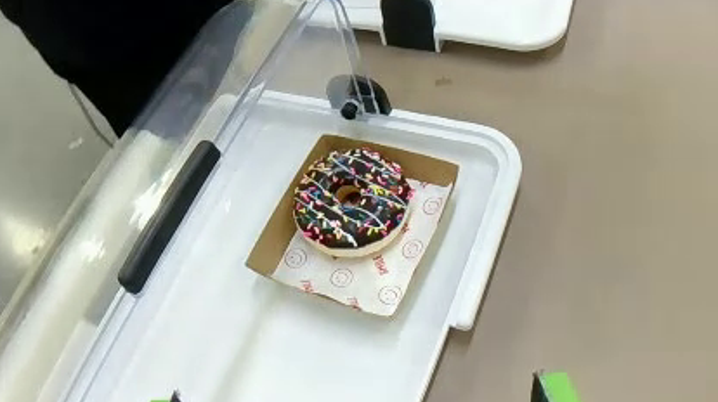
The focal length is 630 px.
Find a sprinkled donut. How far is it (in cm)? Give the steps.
Pixel: (354, 194)
Edges: (326, 252), (376, 153)
Size in the image = √((376 − 326)² + (252 − 153)²) = 111 px
Actual size ≈ 9.1 cm
Distance = focal length × actual size / size in the image = 630 × 9.1 / 111 = 51.6 cm
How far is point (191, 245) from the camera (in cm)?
54.4
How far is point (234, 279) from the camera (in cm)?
51.6
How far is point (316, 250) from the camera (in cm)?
49.6
